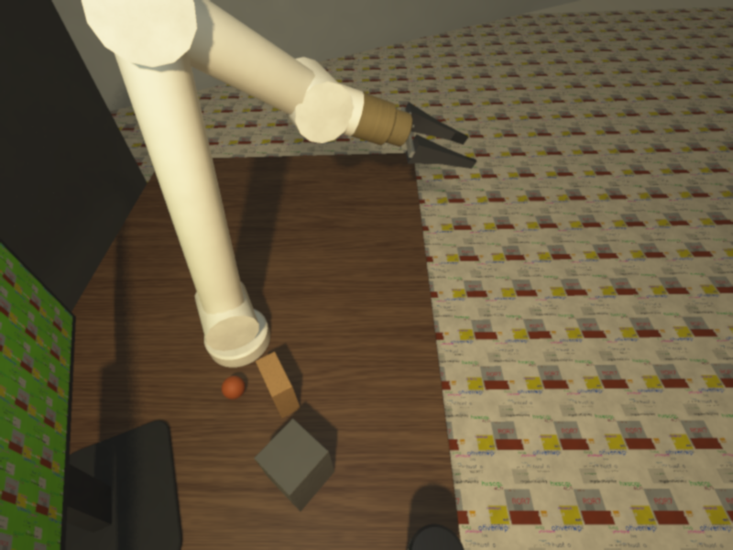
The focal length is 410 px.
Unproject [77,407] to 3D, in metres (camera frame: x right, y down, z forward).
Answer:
(-0.512, 0.234, 0.731)

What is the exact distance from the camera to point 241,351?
75.5 cm

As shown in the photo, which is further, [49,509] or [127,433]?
[127,433]

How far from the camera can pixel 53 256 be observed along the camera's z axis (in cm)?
94.0

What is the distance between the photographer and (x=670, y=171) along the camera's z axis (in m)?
2.33

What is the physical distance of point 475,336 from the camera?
165.9 cm

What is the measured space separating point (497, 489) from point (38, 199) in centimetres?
145.3

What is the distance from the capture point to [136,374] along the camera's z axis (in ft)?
2.53

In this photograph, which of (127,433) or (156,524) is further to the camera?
(127,433)

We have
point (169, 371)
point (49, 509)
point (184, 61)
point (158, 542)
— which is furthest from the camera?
point (169, 371)

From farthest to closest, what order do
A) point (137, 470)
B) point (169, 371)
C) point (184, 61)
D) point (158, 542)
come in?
1. point (169, 371)
2. point (137, 470)
3. point (158, 542)
4. point (184, 61)

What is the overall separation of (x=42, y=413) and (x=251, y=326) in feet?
0.99

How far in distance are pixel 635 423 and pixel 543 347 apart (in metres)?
0.38

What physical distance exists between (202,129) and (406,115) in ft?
1.06

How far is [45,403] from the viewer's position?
1.724ft

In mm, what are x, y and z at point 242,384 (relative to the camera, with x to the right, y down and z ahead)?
(-216, 190, 718)

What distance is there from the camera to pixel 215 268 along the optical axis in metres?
0.62

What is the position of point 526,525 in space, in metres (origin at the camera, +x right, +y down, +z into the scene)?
(0.474, 0.743, 1.224)

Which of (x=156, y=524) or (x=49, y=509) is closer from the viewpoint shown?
(x=49, y=509)

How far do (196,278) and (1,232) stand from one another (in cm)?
49.8

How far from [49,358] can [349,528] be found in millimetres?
483

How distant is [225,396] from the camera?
2.333 feet

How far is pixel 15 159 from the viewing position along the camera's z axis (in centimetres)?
84.4
